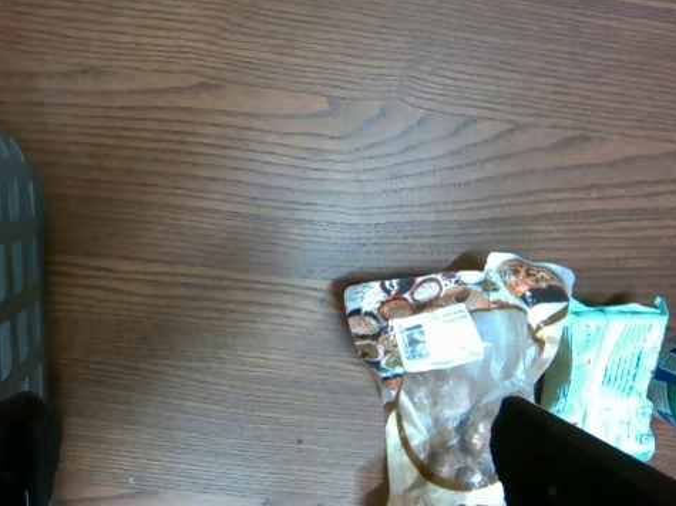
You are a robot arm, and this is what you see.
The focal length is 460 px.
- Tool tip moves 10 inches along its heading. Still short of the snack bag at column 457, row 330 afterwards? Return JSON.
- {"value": false}
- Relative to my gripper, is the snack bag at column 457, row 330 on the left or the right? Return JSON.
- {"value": "right"}
